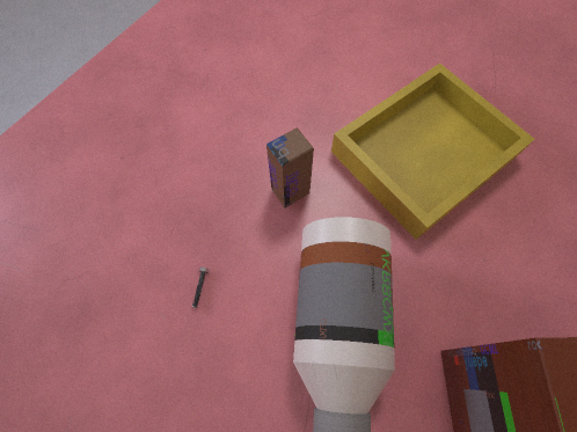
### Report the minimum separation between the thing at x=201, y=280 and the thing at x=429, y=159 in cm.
13.0 centimeters

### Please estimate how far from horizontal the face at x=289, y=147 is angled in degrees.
0°

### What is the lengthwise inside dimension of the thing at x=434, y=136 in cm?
10.1 centimeters

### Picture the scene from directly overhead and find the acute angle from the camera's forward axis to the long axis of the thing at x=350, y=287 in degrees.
6°

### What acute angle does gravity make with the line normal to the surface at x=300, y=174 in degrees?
90°

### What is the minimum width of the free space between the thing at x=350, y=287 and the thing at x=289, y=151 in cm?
3.1 centimeters

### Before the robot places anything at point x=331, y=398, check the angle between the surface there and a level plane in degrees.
41°

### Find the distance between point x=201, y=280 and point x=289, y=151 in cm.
10.7 centimeters

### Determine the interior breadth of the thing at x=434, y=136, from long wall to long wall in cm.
8.1 centimeters

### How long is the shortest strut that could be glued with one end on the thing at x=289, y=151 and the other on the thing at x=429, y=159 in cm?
3.6 centimeters

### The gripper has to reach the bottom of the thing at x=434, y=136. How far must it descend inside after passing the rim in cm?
1.7 centimeters

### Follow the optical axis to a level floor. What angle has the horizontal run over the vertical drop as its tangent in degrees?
23°

